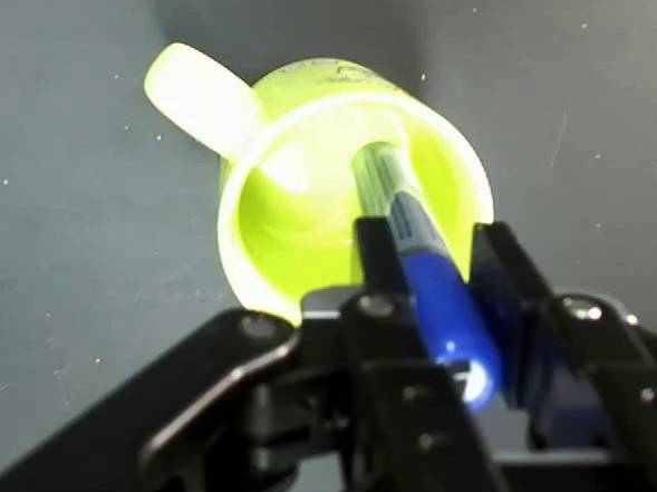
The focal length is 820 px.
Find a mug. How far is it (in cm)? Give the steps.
Location: (308, 95)
Endpoints: (218, 204), (432, 110)
Size in the image = √((432 − 218)² + (204 − 110)²) = 234 px
True size ≈ 7.1 cm
Depth = focal length × true size / size in the image = 820 × 7.1 / 234 = 24.9 cm
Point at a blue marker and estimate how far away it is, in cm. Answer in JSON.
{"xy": [442, 307], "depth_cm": 15.0}
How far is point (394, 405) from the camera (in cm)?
9.6
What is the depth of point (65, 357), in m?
0.360
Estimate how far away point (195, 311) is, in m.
0.360
